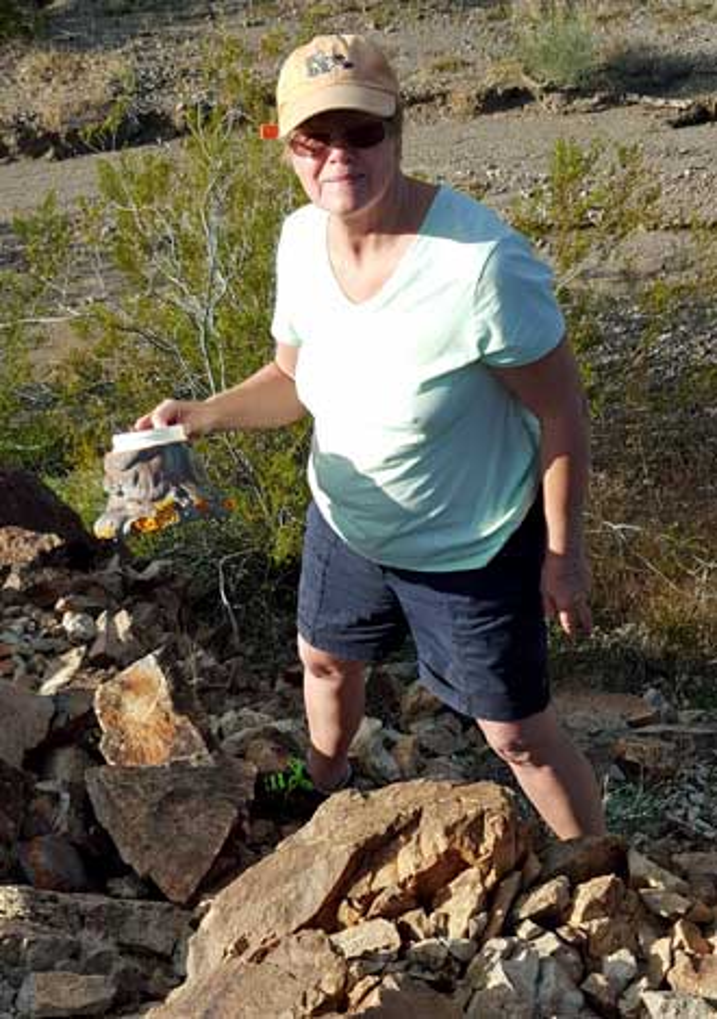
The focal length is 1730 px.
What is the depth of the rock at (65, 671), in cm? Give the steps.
Edge pixels: (84, 646), (44, 696)
Physical size ≈ 16.9 cm
Size in the image = √((84 − 44)² + (696 − 646)²) = 64 px
Distance from the camera = focal length × physical size / size in the image = 1730 × 16.9 / 64 = 456.8 cm
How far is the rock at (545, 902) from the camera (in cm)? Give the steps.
Edge pixels: (513, 917), (570, 888)
Physical size ≈ 11.0 cm
Size in the image = √((570 − 513)² + (917 − 888)²) = 64 px
Distance from the camera = focal length × physical size / size in the image = 1730 × 11.0 / 64 = 297.3 cm
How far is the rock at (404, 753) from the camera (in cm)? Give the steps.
Edge pixels: (401, 733), (410, 778)
Physical size ≈ 11.6 cm
Size in the image = √((410 − 401)² + (778 − 733)²) = 46 px
Distance from the camera = focal length × physical size / size in the image = 1730 × 11.6 / 46 = 436.3 cm
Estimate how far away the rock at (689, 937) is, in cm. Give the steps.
Edge pixels: (672, 945), (711, 945)
Physical size ≈ 6.5 cm
Size in the image = 711 − 672 = 39 px
Distance from the camera = focal length × physical size / size in the image = 1730 × 6.5 / 39 = 288.3 cm
